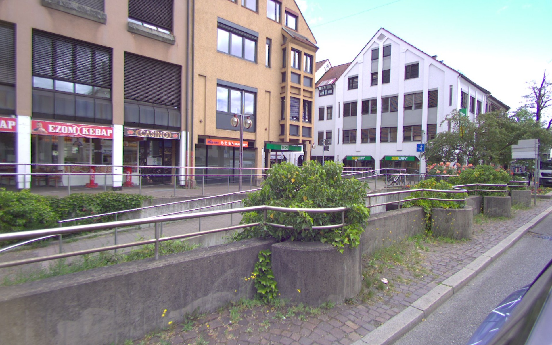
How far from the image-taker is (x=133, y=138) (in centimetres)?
1603

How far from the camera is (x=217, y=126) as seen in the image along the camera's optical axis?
16914 mm

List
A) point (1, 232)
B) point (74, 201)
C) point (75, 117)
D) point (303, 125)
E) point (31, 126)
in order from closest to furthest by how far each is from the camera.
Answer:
point (1, 232) → point (74, 201) → point (31, 126) → point (75, 117) → point (303, 125)

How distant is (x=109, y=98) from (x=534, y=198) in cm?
2072

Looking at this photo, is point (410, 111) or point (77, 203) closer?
point (77, 203)

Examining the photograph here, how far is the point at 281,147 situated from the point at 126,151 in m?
10.2

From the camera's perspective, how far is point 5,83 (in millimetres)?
10986

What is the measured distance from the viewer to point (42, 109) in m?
11.6

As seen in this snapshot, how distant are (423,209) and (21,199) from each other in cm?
1181

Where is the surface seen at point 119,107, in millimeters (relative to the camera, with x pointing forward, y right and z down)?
(13345, -7156, -2777)

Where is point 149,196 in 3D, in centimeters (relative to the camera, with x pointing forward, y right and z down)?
(1124, -483, 103)

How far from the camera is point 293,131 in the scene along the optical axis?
20.0 metres

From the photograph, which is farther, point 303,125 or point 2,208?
point 303,125

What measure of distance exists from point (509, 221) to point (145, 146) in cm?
1658

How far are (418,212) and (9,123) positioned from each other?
1419 cm

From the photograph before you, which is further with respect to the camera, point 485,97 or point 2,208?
point 485,97

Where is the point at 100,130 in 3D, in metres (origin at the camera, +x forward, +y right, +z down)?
(12.86, -7.74, -1.66)

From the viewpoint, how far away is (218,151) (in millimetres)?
19853

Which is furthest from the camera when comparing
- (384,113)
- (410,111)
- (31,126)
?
(384,113)

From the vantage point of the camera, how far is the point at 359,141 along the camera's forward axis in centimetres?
3505

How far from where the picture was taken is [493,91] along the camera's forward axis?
113ft

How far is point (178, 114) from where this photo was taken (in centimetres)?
1522

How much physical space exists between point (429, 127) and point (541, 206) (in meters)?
20.1
